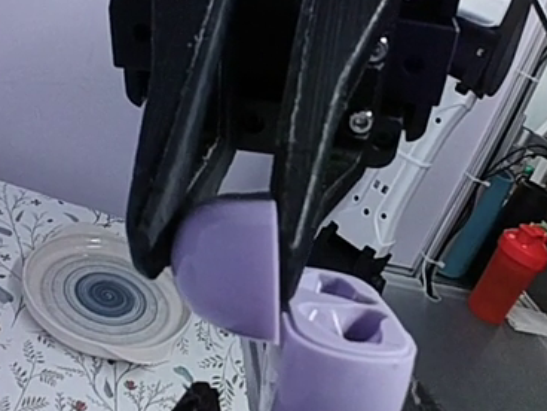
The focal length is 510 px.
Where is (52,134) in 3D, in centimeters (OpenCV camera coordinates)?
(-31.2, -9.3, 66.4)

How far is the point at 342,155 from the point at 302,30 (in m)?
0.044

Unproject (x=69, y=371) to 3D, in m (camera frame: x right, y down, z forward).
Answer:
(-0.185, 0.153, 0.421)

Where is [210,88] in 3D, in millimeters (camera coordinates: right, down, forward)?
(-12, -22, 93)

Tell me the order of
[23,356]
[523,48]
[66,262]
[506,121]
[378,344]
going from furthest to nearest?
[506,121]
[523,48]
[66,262]
[23,356]
[378,344]

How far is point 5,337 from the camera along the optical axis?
0.419m

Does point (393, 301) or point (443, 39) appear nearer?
point (443, 39)

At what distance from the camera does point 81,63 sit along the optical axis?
623 millimetres

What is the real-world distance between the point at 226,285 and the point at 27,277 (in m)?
0.482

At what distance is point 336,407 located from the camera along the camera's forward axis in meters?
0.069

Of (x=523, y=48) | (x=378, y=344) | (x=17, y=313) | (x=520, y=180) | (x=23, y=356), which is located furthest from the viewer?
(x=520, y=180)

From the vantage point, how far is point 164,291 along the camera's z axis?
1.852 feet

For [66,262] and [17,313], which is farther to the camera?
[66,262]

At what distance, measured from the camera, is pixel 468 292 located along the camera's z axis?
2.816ft

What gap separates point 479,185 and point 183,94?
76.4 cm

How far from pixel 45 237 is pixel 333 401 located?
57.8 centimetres

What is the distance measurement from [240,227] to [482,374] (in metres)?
0.679

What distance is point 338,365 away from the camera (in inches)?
2.64

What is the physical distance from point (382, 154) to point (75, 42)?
57.8cm

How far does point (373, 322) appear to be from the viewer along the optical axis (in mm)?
84

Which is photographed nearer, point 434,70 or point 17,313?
point 434,70

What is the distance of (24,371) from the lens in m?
0.399

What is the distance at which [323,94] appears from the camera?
8.8cm
